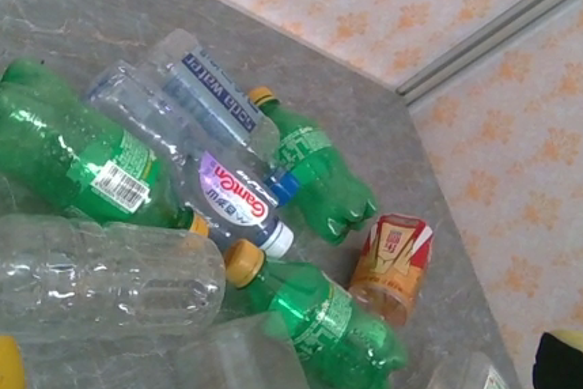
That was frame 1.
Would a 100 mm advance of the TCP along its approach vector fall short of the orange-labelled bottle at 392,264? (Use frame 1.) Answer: Yes
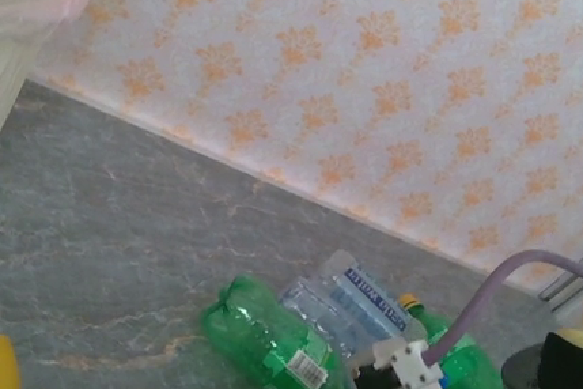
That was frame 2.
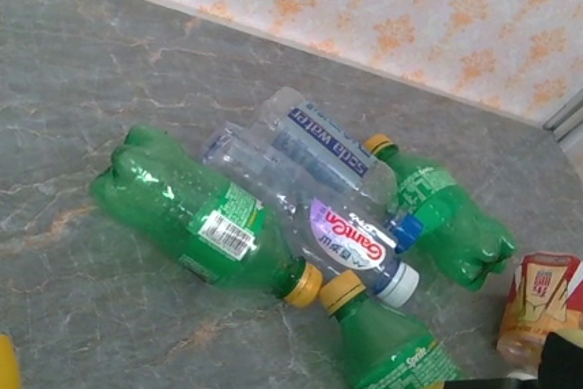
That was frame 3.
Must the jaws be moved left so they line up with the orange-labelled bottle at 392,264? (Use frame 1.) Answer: No
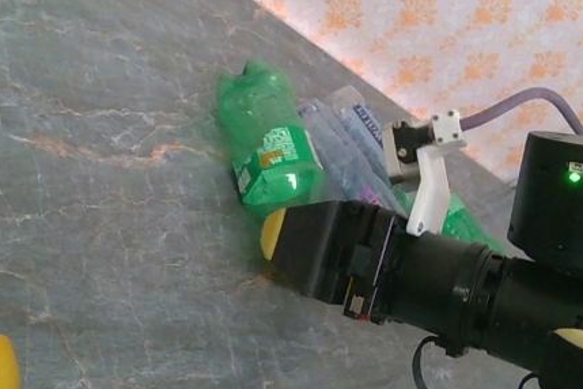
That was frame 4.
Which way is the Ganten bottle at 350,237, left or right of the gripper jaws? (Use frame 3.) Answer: Right
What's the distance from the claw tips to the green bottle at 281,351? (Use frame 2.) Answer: 329 mm
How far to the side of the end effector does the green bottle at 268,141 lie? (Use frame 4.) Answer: Left 5 mm
